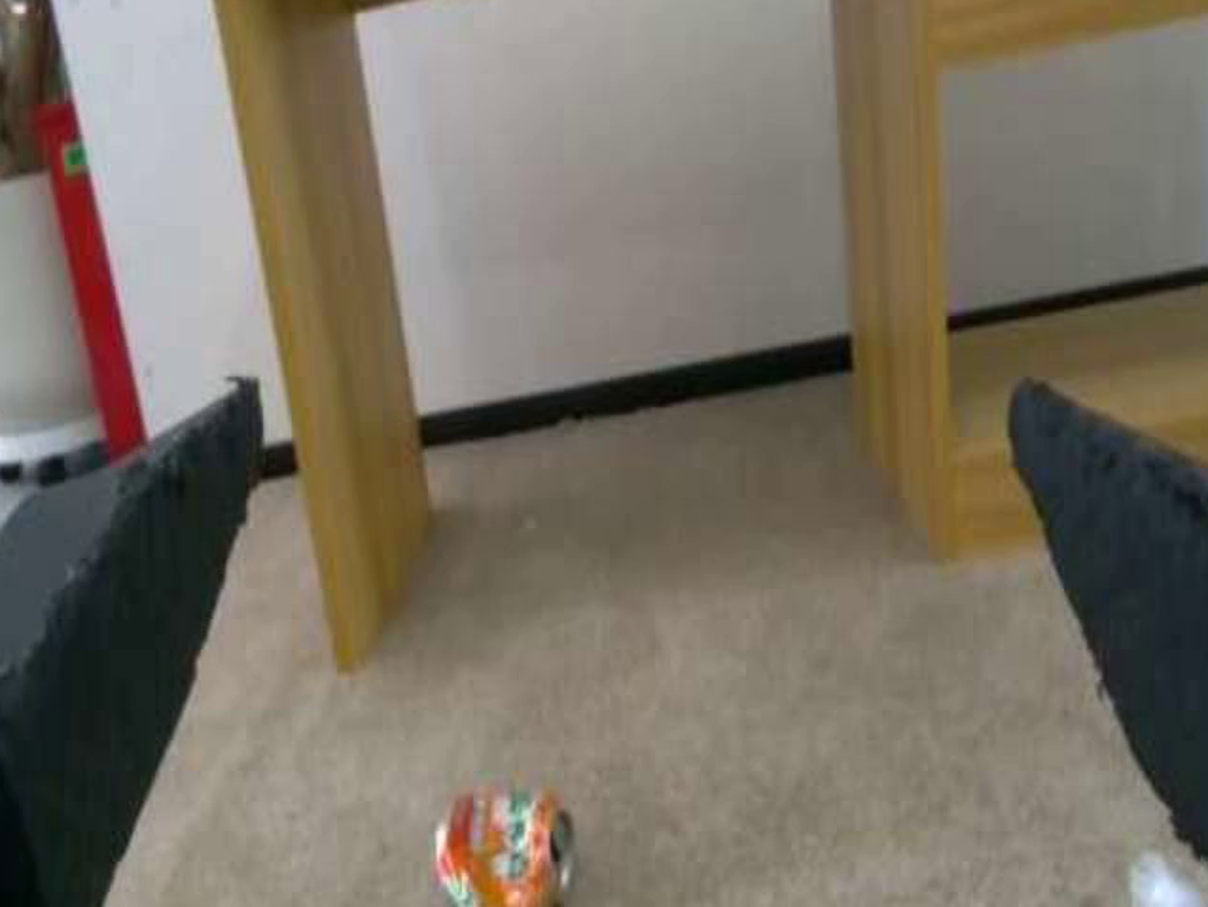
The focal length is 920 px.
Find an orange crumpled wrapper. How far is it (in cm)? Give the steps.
Pixel: (506, 856)
Edges: (433, 856), (571, 863)
Span in the image = sqrt((571 - 433)^2 + (863 - 856)^2) = 138 px
Actual span ≈ 9.9 cm
Depth = focal length * actual span / span in the image = 920 * 9.9 / 138 = 66.0 cm
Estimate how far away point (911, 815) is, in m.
0.662
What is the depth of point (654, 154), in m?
1.463
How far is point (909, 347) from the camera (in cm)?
98.3
